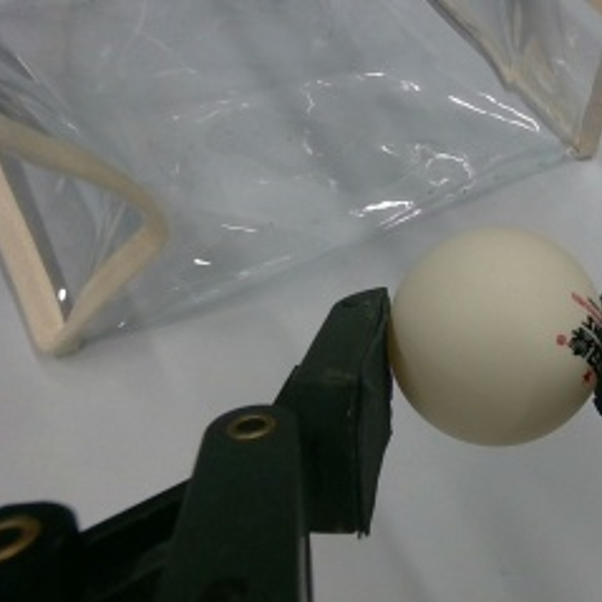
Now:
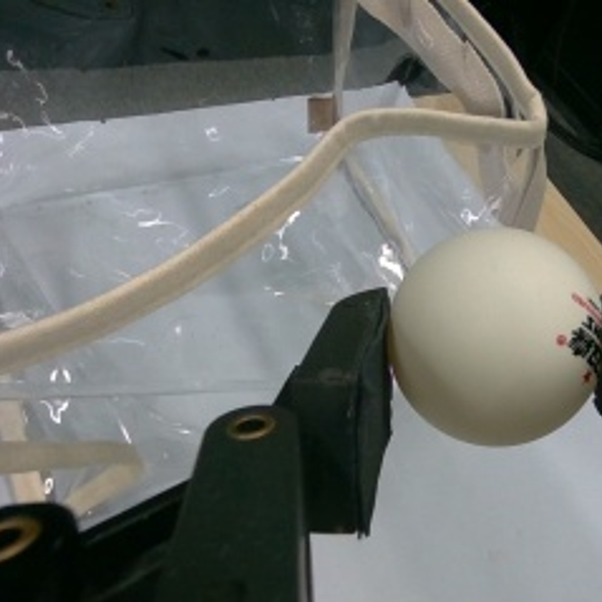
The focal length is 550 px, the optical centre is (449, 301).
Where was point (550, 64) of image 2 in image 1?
out of view
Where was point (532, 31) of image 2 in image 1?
out of view
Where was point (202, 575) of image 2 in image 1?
on the gripper
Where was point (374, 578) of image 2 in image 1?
hidden
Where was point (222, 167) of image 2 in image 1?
out of view
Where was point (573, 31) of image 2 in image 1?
out of view
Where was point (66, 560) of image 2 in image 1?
on the gripper
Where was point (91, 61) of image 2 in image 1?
out of view
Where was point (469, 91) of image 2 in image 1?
out of view
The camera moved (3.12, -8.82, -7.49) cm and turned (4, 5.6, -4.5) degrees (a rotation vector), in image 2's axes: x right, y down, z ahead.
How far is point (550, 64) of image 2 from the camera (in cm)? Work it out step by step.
Match in image 1: out of view, so can't triangulate
Estimated depth ≈ 145.0 cm
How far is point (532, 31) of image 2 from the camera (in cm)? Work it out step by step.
Match in image 1: out of view, so can't triangulate
Estimated depth ≈ 138.0 cm
